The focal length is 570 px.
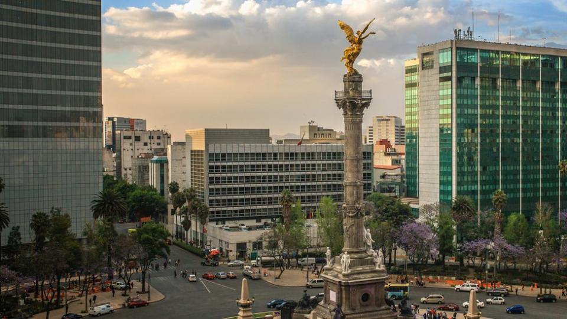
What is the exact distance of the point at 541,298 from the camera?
74375mm

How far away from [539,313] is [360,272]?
26.3 metres

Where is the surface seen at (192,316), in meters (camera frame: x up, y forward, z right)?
(-18.67, 67.38, -10.86)

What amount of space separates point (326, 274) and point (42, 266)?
3447 cm

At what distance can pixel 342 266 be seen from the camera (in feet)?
188

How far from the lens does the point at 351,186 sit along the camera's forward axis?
58719mm

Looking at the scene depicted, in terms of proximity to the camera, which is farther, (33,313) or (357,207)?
(33,313)

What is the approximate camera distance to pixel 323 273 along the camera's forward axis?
5956cm

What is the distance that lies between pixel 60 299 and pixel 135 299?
10630 millimetres

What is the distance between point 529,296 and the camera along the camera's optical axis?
7869 cm

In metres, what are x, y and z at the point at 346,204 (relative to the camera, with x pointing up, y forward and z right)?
(-4.65, 59.03, 6.56)

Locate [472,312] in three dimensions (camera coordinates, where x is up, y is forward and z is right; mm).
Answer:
(-15141, 55906, 18641)

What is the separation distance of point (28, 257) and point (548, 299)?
67849 mm

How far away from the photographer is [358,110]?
5941 cm

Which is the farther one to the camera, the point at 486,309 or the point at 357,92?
the point at 486,309

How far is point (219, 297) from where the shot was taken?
77625 mm

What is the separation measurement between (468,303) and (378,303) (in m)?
17.8

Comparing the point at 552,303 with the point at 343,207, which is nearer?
the point at 343,207

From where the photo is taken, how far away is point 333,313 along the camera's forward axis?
183 ft

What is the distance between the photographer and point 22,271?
237 ft

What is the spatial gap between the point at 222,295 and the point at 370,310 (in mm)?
28378
